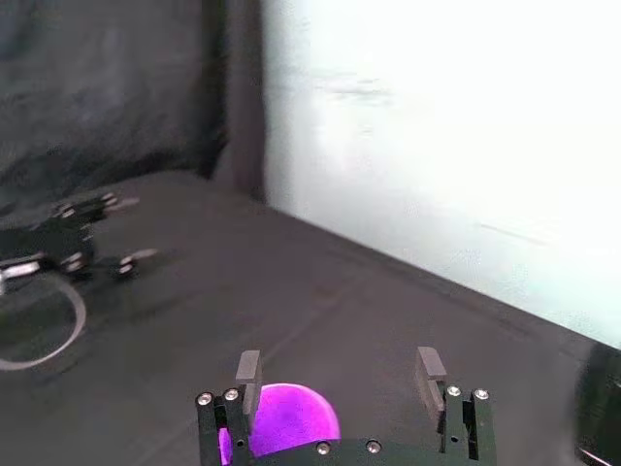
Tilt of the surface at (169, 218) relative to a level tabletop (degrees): 0 deg
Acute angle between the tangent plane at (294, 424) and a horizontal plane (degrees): 56 deg
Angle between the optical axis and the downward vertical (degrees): 60 deg
